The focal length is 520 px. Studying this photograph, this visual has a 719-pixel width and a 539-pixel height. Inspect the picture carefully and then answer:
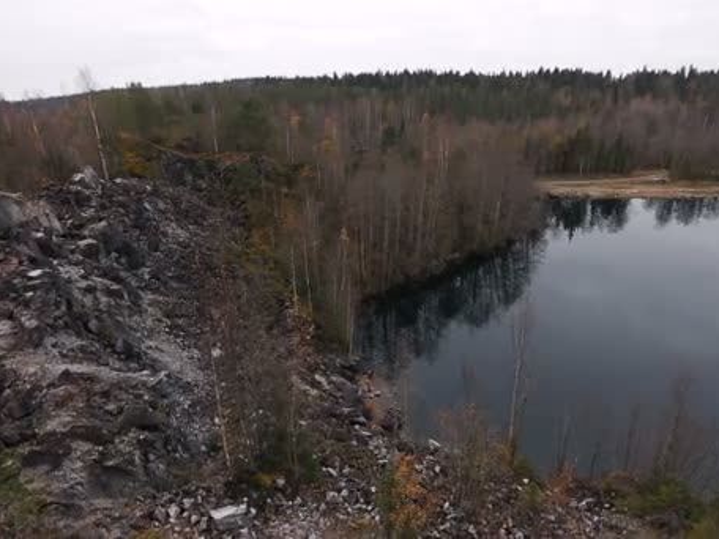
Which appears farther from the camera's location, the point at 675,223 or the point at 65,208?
the point at 675,223

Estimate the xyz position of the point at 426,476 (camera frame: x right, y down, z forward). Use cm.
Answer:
(295, 908, 2258)

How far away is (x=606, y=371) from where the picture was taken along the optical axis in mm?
35910

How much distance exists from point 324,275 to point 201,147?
33.2 metres

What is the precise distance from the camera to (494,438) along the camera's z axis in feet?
77.0

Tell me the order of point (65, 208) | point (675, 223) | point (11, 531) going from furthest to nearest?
point (675, 223)
point (65, 208)
point (11, 531)

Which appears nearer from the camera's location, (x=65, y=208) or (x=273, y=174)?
(x=65, y=208)

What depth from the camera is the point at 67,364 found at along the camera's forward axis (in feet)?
73.4

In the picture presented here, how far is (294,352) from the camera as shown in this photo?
31.6 m

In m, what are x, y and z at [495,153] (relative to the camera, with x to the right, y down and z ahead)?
(16.17, -13.71, 60.68)

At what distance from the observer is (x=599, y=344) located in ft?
130

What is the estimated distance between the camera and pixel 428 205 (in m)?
52.8

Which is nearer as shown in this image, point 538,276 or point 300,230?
point 300,230

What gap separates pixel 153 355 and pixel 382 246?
26609 mm

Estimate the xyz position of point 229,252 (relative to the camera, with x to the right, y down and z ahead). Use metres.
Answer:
(-10.47, -1.34, 42.16)

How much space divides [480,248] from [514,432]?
1408 inches

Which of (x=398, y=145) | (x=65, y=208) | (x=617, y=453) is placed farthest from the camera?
(x=398, y=145)

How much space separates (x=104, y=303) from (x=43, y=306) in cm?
371

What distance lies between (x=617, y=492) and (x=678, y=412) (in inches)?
182

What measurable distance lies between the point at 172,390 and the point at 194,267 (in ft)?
53.7

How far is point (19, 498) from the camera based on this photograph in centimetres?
1156

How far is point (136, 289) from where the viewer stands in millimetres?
32575

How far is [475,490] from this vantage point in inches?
796
